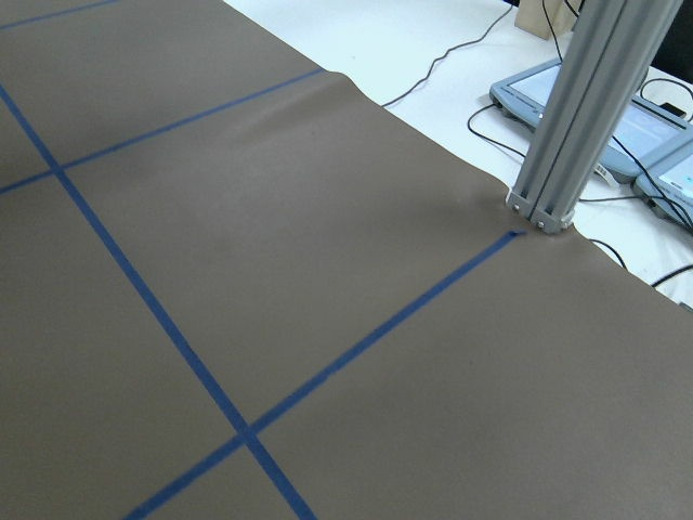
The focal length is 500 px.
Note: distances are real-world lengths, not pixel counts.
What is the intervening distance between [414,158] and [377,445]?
366 millimetres

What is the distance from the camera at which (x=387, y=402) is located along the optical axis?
0.41 m

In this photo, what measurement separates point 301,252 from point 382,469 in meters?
0.23

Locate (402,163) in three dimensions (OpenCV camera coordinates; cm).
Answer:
(6.7, -11.8, 62.0)

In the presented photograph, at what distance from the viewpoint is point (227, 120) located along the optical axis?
2.168 ft

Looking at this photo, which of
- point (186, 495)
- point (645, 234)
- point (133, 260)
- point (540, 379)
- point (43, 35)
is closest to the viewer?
point (186, 495)

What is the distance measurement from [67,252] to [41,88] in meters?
0.33

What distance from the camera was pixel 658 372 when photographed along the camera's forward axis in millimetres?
443

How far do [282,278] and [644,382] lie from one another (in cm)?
34.0

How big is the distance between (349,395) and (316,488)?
0.08 metres

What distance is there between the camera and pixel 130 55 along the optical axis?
757 mm

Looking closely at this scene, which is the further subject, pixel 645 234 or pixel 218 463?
pixel 645 234

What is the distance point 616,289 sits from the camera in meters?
0.50

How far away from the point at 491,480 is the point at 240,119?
1.700 feet

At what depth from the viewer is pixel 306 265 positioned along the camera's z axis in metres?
0.50

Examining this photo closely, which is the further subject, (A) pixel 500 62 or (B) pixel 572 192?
(A) pixel 500 62

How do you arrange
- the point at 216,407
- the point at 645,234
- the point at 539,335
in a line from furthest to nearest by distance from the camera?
the point at 645,234, the point at 539,335, the point at 216,407

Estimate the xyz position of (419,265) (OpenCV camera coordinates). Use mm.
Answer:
(73, 8, 511)

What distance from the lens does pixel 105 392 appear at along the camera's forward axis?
1.326 ft

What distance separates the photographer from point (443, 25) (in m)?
1.12

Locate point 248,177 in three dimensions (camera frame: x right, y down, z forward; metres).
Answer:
(-0.117, -0.096, 0.589)

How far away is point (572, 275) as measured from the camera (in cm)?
51.2

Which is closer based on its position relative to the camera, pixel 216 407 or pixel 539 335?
pixel 216 407
